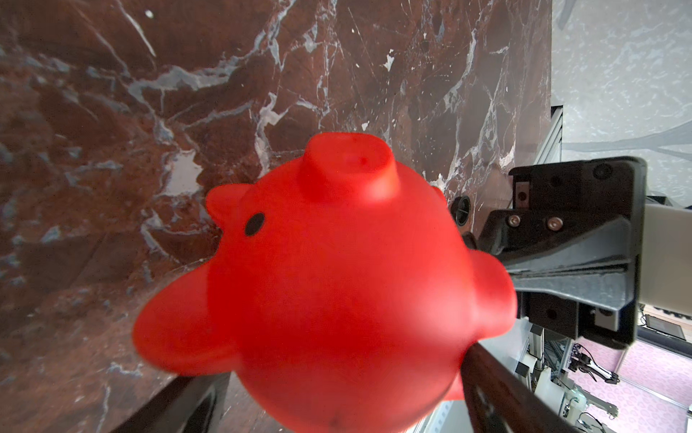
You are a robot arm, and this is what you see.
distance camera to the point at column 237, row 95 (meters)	0.120
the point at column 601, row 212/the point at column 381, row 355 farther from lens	point at column 601, row 212
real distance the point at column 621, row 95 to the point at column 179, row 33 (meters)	0.717
